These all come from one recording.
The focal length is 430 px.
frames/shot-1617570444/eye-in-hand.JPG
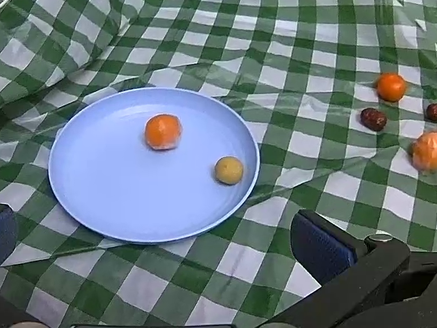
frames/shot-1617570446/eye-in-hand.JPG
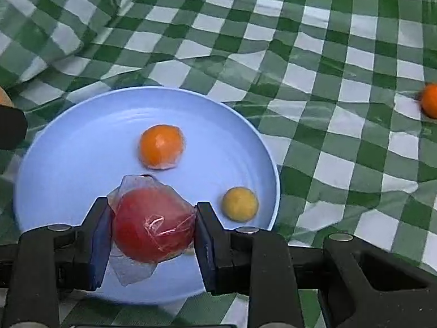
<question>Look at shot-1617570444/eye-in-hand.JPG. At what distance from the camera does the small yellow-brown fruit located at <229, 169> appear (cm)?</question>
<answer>37.8 cm</answer>
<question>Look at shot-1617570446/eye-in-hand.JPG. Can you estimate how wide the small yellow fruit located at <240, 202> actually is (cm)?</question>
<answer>2.8 cm</answer>
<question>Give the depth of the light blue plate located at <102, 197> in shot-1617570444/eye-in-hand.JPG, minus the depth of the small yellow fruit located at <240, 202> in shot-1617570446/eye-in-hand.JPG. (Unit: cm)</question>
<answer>8.8 cm</answer>
